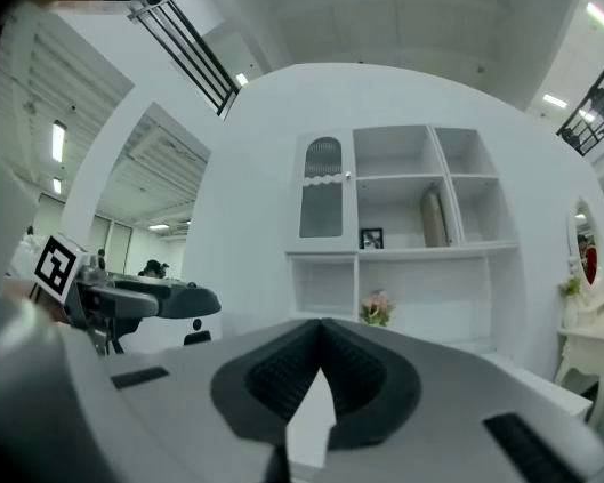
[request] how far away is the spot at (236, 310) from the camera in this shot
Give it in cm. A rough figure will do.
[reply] 104 centimetres.
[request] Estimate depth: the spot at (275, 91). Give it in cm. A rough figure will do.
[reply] 154 centimetres.
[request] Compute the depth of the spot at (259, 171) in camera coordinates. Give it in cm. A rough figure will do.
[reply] 125 centimetres.
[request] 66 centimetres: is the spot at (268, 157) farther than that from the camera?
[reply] Yes.
